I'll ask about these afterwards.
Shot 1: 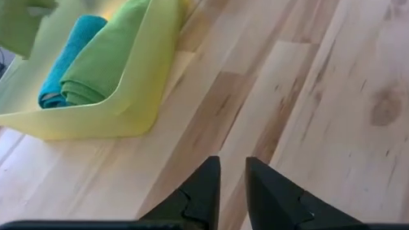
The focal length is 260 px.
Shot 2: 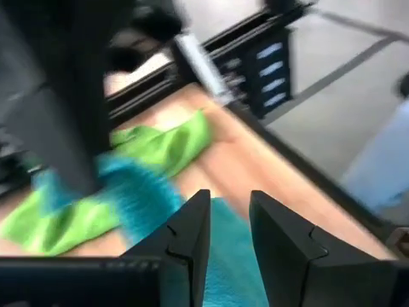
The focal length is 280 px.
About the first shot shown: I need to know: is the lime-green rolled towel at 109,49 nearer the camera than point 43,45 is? yes
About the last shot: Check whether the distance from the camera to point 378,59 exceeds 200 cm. no
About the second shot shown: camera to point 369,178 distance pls 64.2 cm
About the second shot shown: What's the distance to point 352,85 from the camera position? 151.8 cm
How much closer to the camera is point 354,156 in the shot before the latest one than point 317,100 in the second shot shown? 134.3 cm
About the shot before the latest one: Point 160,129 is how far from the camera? 25.7 cm
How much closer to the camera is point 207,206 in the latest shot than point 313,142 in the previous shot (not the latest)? 10.5 cm
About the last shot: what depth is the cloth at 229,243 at 27.9 cm
